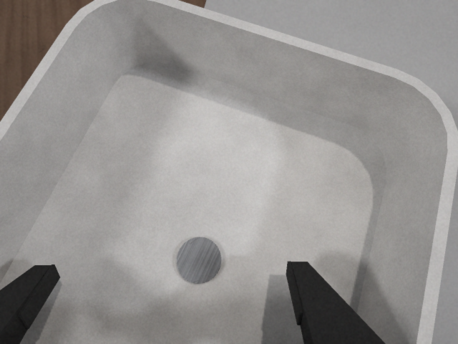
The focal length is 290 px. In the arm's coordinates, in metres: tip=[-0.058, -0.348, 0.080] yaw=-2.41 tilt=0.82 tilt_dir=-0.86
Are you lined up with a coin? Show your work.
Coin: pixel (199, 260)
Going straight down, the gripper lands at: (177, 268)
Error right in the picture ≈ 0.011 m
Error up in the picture ≈ 0.003 m
Picture right, in the arm's axes = (cos(yaw), sin(yaw)) = (cos(-2.41), sin(-2.41)) = (-0.744, -0.668)
Picture up, in the arm's axes = (-sin(yaw), cos(yaw)) = (0.668, -0.744)
Move = error right · picture right + error up · picture up = 0.011 · (-0.744, -0.668) + 0.003 · (0.668, -0.744) = (-0.006, -0.010) m
New position = tip + move = (-0.058, -0.348) + (-0.006, -0.010) = (-0.064, -0.358) m
Length of the move = √((-0.006)² + (-0.010)²) = 0.012 m
Lined up (within 0.02 m)? 0.012 < 0.02, so yes
